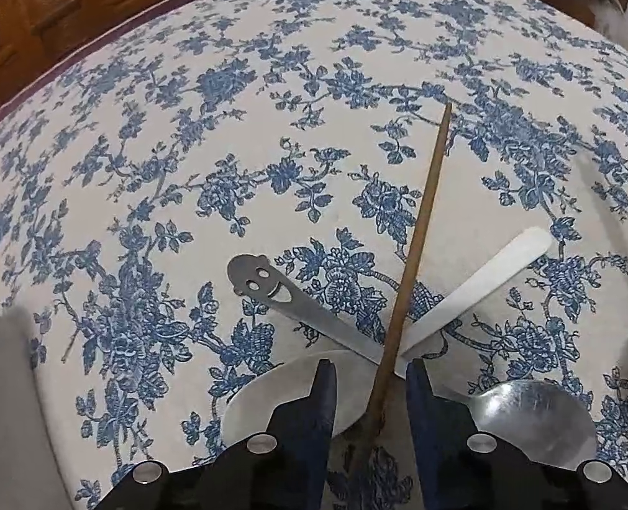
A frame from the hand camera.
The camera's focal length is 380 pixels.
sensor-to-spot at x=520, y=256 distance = 0.15 m
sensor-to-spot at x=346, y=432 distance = 0.13 m
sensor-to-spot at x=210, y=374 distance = 0.15 m
